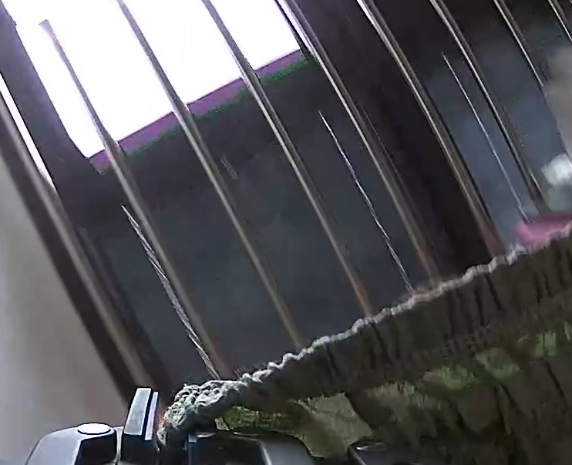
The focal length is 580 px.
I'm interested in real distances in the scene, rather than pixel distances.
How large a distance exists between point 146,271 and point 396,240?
0.445 meters

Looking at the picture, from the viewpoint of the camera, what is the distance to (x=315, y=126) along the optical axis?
1.012m

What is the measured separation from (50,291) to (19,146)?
272 millimetres

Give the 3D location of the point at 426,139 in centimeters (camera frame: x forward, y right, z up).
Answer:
(101.8, 25.8, 16.6)

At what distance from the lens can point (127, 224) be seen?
3.206 feet

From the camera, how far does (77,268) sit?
948 millimetres

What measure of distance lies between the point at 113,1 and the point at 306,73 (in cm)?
36.8

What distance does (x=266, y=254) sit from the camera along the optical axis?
98.0 cm

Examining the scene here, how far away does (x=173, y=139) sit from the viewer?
0.952 meters

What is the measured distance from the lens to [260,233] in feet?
3.229

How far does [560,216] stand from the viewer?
0.887 meters

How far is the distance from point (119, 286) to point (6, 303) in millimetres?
215

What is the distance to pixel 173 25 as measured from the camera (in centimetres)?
96.3

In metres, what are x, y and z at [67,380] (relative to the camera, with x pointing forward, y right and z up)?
(0.913, -0.368, -0.253)

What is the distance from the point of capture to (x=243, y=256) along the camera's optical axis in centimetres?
97.2

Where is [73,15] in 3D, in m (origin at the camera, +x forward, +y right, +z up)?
(0.950, -0.370, 0.402)

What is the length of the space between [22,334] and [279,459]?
86.5cm

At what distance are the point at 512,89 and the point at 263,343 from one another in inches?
26.40
